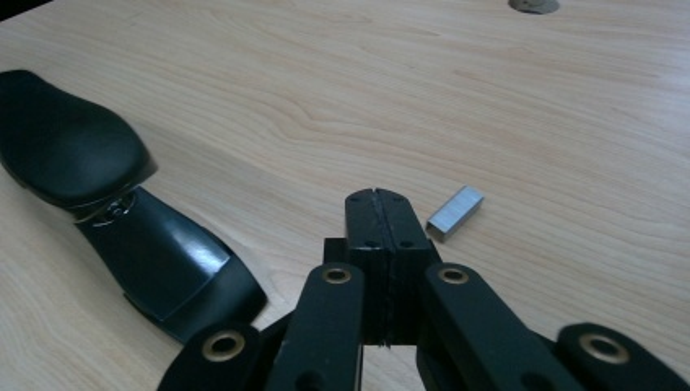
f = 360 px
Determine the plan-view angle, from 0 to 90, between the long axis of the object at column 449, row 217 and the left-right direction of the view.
43 degrees
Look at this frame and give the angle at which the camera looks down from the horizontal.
50 degrees
